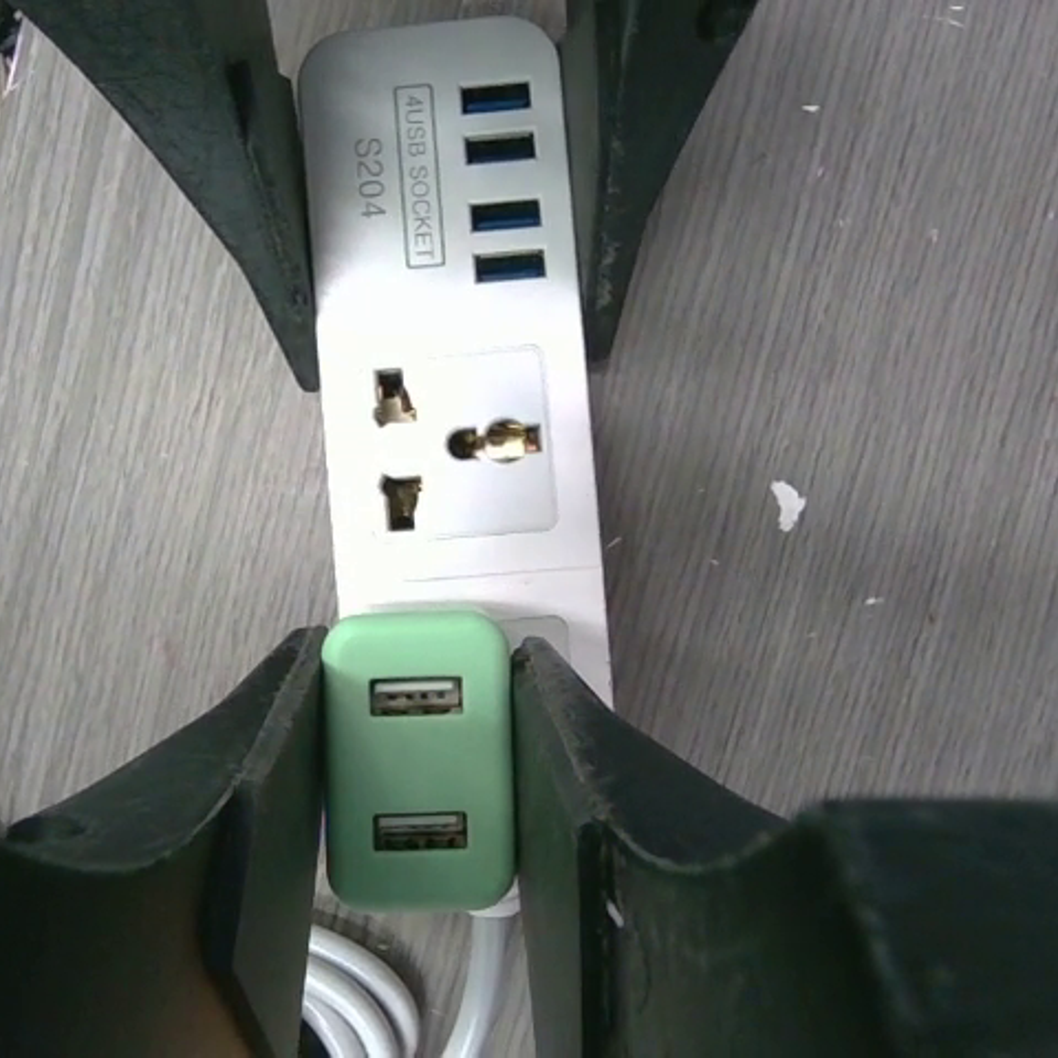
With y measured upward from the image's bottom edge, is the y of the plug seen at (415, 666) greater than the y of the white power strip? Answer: no
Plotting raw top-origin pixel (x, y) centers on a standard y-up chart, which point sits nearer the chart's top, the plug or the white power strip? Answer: the plug
